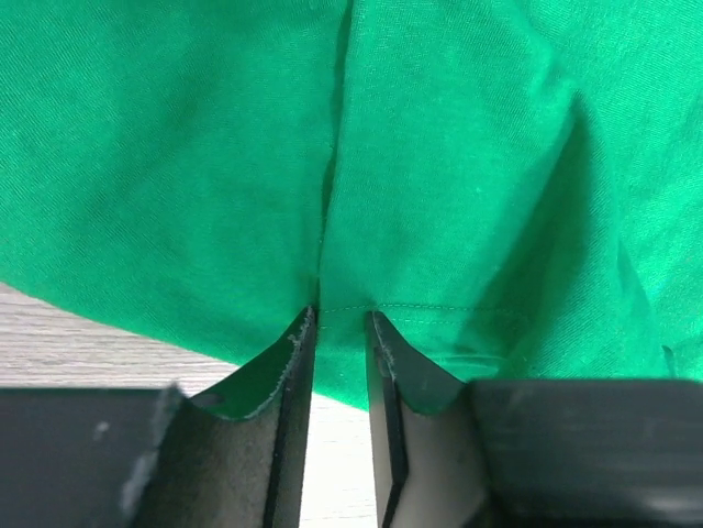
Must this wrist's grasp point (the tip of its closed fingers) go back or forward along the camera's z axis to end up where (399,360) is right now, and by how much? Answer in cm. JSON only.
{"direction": "back", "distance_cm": 5.1}

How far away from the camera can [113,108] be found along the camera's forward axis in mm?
113

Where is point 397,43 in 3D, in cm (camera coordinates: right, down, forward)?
(1.2, -6.1, 11.7)

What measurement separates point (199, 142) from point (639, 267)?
166 mm

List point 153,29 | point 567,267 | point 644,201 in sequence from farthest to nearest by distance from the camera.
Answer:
1. point 644,201
2. point 567,267
3. point 153,29

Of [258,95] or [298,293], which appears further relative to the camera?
[298,293]

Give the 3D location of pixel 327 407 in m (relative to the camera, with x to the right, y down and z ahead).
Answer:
(-0.010, 0.056, 0.171)

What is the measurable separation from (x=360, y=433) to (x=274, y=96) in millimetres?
134

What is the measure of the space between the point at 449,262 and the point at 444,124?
4.6 centimetres

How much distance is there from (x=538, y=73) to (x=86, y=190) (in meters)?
0.135

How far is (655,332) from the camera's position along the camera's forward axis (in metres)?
0.150

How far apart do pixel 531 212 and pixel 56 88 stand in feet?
0.468

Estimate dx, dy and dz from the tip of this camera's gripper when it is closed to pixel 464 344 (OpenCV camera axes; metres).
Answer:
(0.045, 0.011, 0.010)

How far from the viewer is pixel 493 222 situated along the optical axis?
0.476ft

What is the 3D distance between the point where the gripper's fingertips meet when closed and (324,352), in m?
0.014

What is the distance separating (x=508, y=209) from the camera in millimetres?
144

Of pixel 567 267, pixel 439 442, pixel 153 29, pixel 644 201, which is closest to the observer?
pixel 439 442

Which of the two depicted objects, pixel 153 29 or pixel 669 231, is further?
pixel 669 231

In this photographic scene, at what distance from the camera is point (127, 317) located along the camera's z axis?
0.134 metres

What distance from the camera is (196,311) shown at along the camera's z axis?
13.9cm

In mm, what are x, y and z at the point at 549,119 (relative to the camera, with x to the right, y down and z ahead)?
(61, -46, 133)

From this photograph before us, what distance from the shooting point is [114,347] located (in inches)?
5.69

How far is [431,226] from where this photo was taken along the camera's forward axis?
141 mm

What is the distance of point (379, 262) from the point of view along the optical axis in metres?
0.143

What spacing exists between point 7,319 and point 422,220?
0.445 feet

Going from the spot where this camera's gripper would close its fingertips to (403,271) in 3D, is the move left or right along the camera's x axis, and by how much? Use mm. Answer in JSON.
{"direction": "right", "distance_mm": 21}
